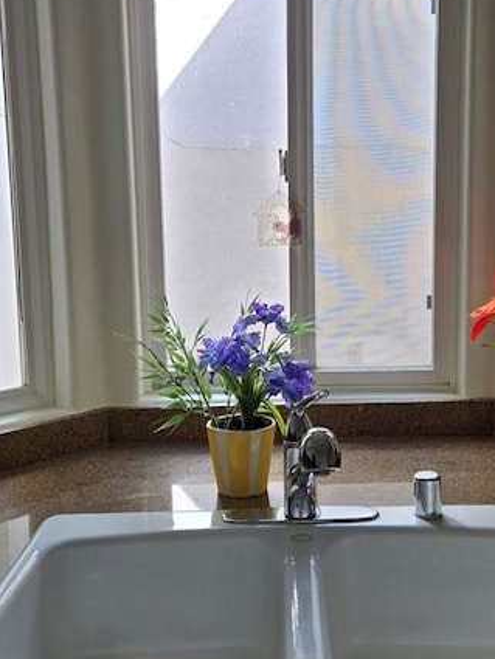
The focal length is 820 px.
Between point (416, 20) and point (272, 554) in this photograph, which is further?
point (416, 20)

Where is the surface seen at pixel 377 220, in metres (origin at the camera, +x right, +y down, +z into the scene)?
(0.31, -0.26, 1.91)

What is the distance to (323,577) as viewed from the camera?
1330mm

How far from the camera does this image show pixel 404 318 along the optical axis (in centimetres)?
194

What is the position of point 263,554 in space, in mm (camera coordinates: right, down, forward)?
(26, 375, 1371)

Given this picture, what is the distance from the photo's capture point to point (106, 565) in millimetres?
1365

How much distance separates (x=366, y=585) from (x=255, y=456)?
0.31 metres

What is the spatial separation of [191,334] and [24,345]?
38cm

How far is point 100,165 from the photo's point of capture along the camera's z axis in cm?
186

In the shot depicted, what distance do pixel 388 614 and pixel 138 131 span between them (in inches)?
47.0

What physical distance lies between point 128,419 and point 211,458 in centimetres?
35

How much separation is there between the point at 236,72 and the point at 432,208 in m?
0.55

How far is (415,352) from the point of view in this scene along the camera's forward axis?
1.96 metres

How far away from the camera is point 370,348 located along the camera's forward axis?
196 centimetres

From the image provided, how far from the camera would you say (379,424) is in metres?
1.92

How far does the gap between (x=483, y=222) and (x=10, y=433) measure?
115 centimetres

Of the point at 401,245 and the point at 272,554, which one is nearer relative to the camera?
the point at 272,554

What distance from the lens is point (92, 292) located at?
190cm

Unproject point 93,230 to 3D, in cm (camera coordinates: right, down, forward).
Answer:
(-35, -23, 188)

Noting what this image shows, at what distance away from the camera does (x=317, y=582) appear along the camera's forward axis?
1.28 metres

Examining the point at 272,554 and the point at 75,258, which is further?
the point at 75,258
